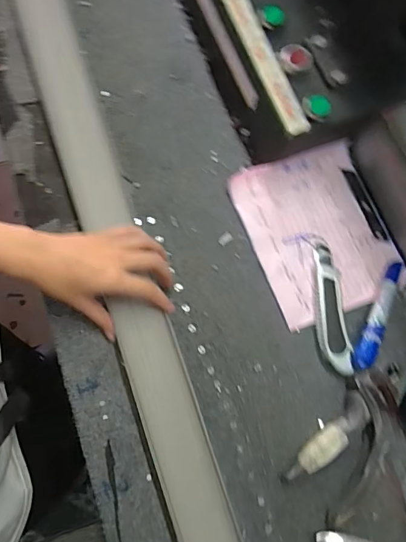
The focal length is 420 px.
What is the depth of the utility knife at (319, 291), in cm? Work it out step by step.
Edges: (314, 237), (341, 376)
True size parallel to the image plane ≈ 16.0 cm
Apparent size = sqrt((341 - 314)^2 + (376 - 237)^2) = 142 px
Depth = focal length * true size / apparent size = 420 * 16.0 / 142 = 47.3 cm
